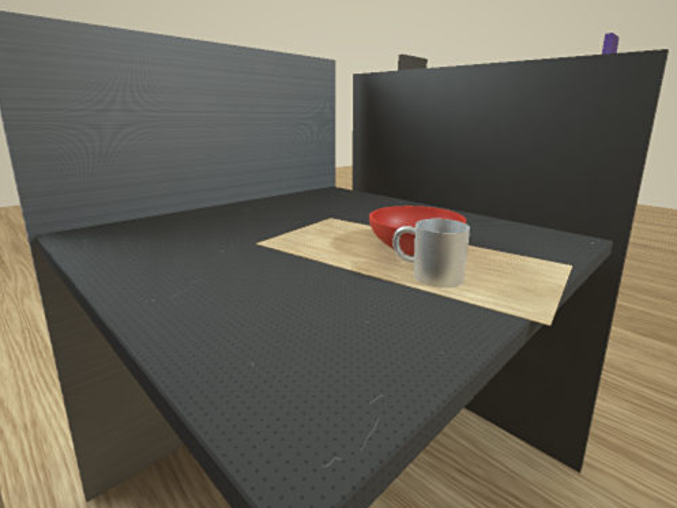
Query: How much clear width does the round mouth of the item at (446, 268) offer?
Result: 7.1 cm
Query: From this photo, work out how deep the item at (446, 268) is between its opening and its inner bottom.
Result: 7.5 cm
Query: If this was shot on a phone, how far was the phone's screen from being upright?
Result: 20 deg
